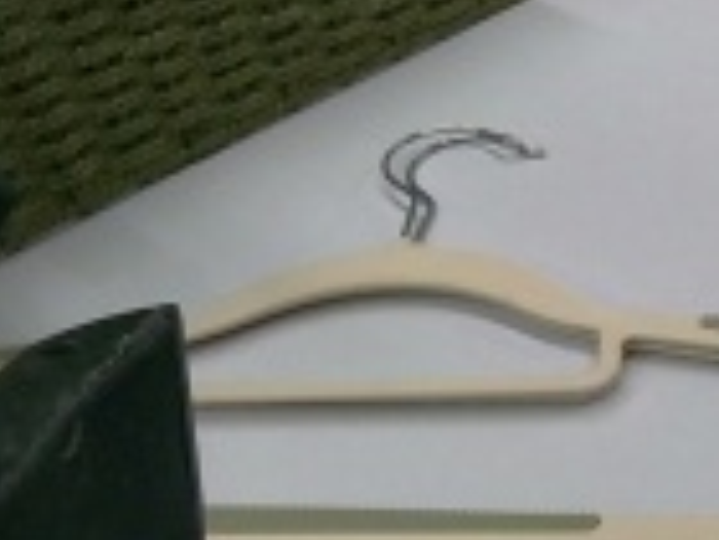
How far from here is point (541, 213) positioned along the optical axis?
39.4 centimetres

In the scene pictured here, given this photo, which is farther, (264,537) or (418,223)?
(418,223)

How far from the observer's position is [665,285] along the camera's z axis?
34.7cm

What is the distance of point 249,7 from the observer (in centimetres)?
46.3

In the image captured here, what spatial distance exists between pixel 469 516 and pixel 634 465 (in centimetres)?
4.6

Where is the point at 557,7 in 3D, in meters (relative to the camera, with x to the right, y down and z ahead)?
(0.095, -0.125, 0.527)

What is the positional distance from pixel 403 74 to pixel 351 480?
0.240 meters

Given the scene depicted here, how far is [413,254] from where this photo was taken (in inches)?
15.16

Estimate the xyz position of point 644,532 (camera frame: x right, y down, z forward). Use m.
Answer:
(0.071, 0.065, 0.268)

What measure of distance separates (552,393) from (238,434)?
93 millimetres

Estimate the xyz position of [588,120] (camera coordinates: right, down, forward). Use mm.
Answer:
(92, -60, 439)

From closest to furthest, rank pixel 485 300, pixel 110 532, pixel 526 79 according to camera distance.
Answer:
pixel 110 532 → pixel 485 300 → pixel 526 79

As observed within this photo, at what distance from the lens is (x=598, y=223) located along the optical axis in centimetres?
38.1

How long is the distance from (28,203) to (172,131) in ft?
0.198

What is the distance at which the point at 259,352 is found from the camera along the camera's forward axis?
0.368 meters

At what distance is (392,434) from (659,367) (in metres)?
0.080

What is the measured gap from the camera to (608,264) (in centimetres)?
36.2

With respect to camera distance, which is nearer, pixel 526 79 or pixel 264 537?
pixel 264 537

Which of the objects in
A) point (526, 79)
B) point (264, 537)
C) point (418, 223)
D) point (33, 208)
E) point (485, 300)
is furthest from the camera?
point (526, 79)

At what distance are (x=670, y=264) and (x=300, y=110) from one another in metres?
0.200

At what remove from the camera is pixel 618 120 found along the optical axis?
43.4 cm

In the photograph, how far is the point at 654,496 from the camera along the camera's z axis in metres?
0.281
